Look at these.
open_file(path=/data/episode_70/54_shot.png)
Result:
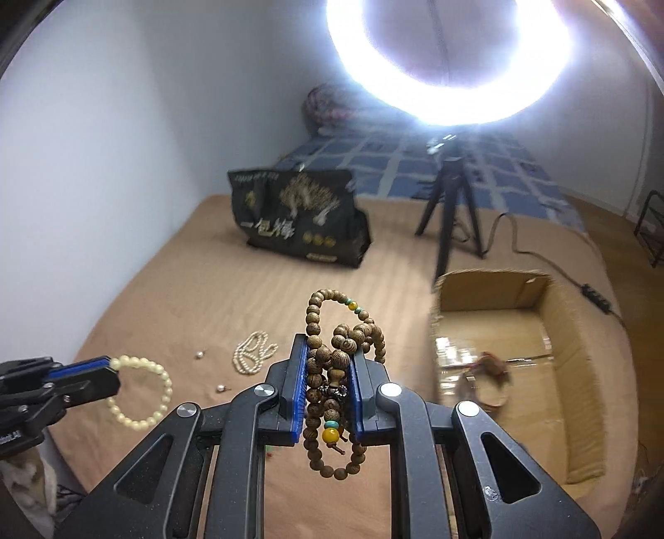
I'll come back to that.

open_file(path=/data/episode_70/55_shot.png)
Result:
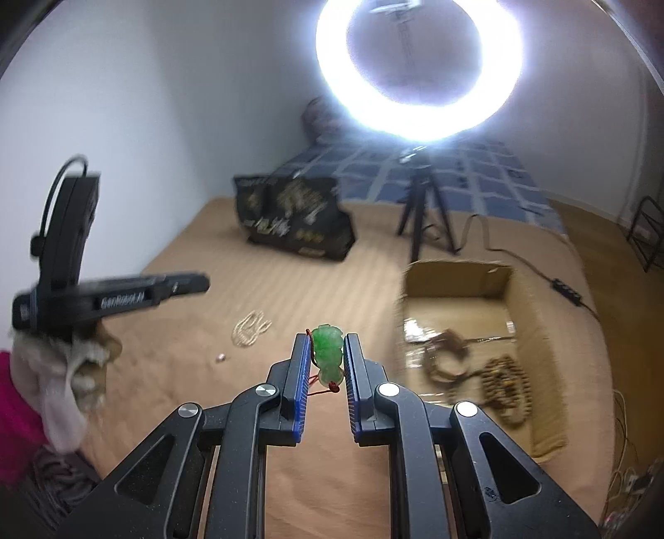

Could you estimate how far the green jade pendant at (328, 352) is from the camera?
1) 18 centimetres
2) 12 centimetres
2
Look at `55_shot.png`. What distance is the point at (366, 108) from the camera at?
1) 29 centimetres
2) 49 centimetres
1
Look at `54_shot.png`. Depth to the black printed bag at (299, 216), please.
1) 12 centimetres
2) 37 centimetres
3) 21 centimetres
2
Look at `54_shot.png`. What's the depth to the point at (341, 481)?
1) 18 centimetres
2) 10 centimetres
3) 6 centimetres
1
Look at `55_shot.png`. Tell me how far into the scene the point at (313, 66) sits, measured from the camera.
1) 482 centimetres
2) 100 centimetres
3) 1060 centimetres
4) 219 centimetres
2
